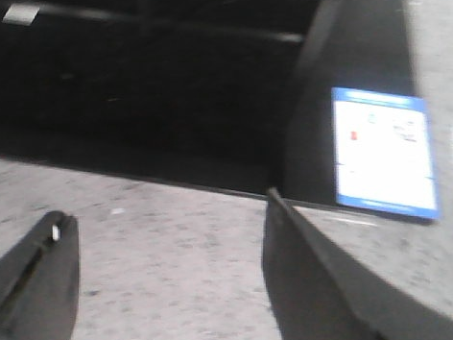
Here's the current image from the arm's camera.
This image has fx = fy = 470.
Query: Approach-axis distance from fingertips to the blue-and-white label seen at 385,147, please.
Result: 12.5 centimeters
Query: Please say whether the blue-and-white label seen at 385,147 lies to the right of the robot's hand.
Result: Yes
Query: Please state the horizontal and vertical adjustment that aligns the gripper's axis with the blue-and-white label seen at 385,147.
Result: 11.2 centimeters right, 3.1 centimeters down
